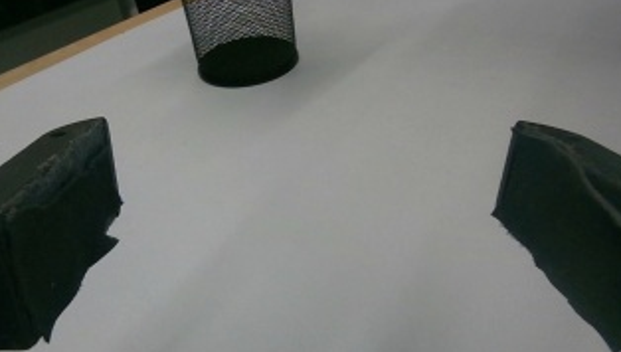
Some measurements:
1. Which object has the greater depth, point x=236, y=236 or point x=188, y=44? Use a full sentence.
Out of point x=236, y=236 and point x=188, y=44, the one further from the camera is point x=188, y=44.
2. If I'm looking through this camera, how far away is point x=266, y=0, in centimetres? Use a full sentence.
Point x=266, y=0 appears at a camera distance of 28.9 centimeters.
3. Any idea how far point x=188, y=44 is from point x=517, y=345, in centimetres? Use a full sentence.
A straight line from point x=188, y=44 to point x=517, y=345 would be 35.9 centimeters long.
